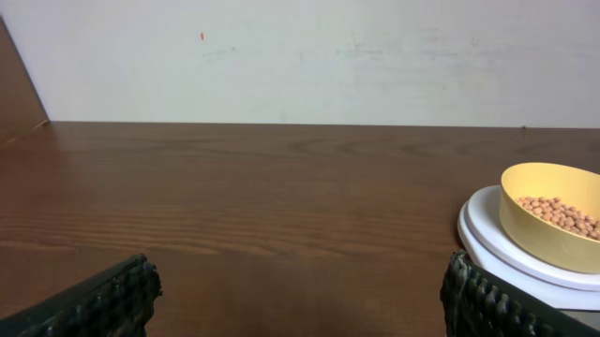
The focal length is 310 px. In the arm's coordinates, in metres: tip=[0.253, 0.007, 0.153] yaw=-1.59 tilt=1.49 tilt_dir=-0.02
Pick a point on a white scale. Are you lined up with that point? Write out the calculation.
White scale: at (565, 288)
Spot straight below the gripper: below the picture
Offset right in the picture ~ 0.222 m
Offset up in the picture ~ 0.103 m
Picture right, in the arm's axes = (cos(yaw), sin(yaw)) = (cos(-1.59), sin(-1.59)) = (-0.019, -1.000)
Picture up, in the arm's axes = (-sin(yaw), cos(yaw)) = (1.000, -0.019)
Move = offset right * picture right + offset up * picture up = 0.222 * (-0.019, -1.000) + 0.103 * (1.000, -0.019) = (0.099, -0.224) m
New position = tip + move = (0.253, 0.007) + (0.099, -0.224) = (0.352, -0.217) m
Distance to move = sqrt(0.099**2 + (-0.224)**2) = 0.245 m
Lined up (within 0.02 m)? 0.245 >= 0.02, so no
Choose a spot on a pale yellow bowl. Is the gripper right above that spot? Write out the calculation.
Pale yellow bowl: at (532, 179)
Spot straight below the gripper: below the picture
Offset right in the picture ~ 0.240 m
Offset up in the picture ~ 0.204 m
Picture right, in the arm's axes = (cos(yaw), sin(yaw)) = (cos(-1.59), sin(-1.59)) = (-0.019, -1.000)
Picture up, in the arm's axes = (-sin(yaw), cos(yaw)) = (1.000, -0.019)
Move = offset right * picture right + offset up * picture up = 0.240 * (-0.019, -1.000) + 0.204 * (1.000, -0.019) = (0.199, -0.244) m
New position = tip + move = (0.253, 0.007) + (0.199, -0.244) = (0.452, -0.237) m
Distance to move = sqrt(0.199**2 + (-0.244)**2) = 0.315 m
Lined up (within 0.02 m)? 0.315 >= 0.02, so no
